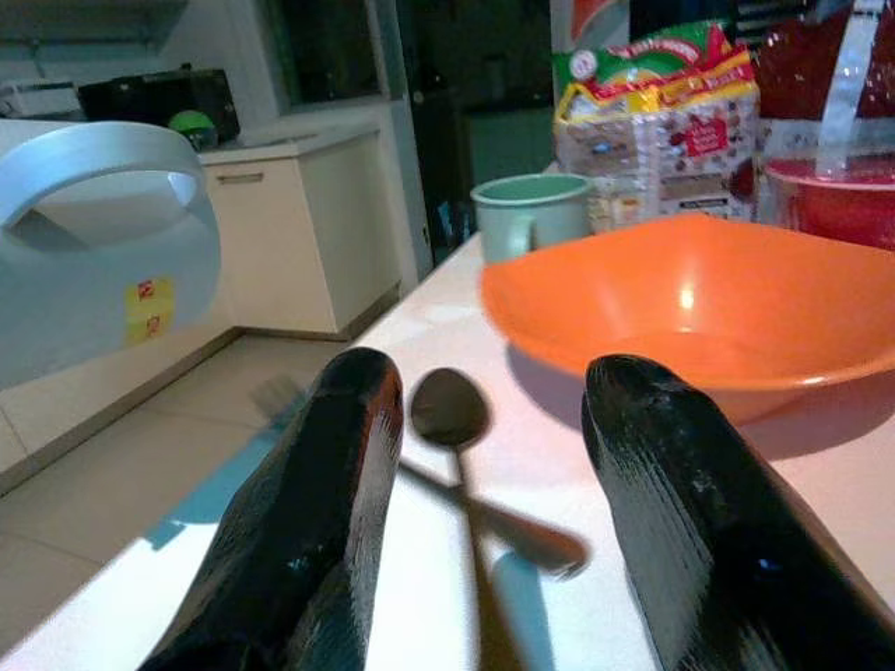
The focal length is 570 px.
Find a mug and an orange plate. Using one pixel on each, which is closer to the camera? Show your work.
Mug: pixel (526, 213), depth ≈ 35.1 cm
Orange plate: pixel (669, 285), depth ≈ 31.8 cm
Compare the depths: 31.8 < 35.1
Closer to the camera: orange plate
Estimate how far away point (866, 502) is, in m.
0.20
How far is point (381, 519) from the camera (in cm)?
8.3
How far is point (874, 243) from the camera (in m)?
0.28
